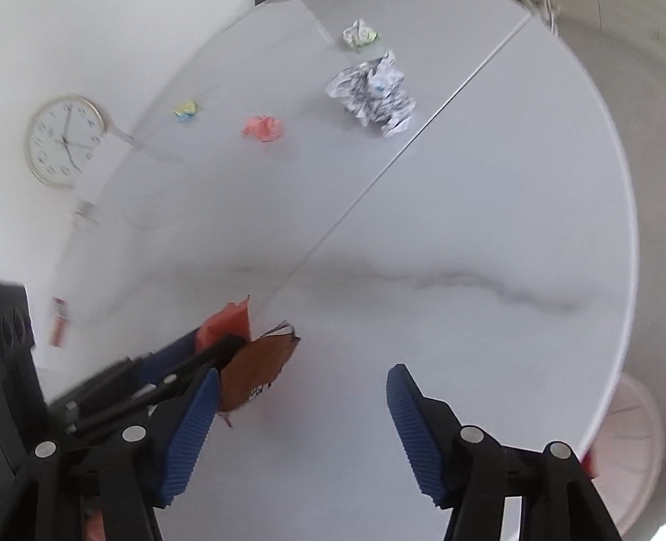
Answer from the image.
- Euclidean the brown wrapper @ x=256, y=369–the surface at x=383, y=138: 0.190 meters.
- the brown wrapper @ x=256, y=369 depth estimate: 0.158 meters.
- the surface at x=250, y=76–the surface at x=320, y=443 distance: 0.480 meters.
- the surface at x=531, y=287 depth from viewpoint: 0.150 meters.
- closer one (the surface at x=320, y=443, the surface at x=383, y=138): The surface at x=320, y=443.
- distance from camera to the surface at x=402, y=348: 0.175 meters.
